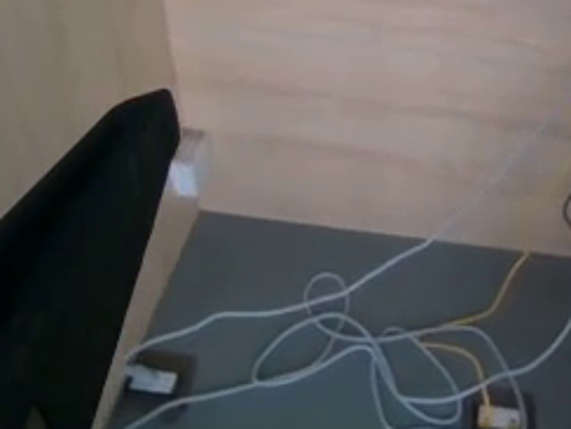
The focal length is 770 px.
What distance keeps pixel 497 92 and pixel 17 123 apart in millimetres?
639

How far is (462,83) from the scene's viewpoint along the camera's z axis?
43.28 inches

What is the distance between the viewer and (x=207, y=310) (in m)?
1.318

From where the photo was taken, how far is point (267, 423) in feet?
3.925

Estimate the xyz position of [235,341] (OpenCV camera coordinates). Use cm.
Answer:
(-7.2, 19.8, 127.8)

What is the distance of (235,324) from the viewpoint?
1.294m

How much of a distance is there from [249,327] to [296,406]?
0.157 meters

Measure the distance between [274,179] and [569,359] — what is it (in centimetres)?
56.7

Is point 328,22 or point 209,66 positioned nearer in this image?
point 328,22

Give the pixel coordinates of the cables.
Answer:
(377, 366)

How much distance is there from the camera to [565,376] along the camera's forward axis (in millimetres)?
1172

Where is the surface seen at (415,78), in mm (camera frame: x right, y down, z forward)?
(193, -199, 1116)

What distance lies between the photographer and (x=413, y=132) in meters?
1.191

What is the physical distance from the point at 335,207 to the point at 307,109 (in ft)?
0.733

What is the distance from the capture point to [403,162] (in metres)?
1.242

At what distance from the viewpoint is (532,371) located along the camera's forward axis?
1182 mm

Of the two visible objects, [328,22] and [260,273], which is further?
[260,273]

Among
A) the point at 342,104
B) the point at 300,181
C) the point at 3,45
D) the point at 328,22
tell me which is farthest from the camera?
the point at 300,181
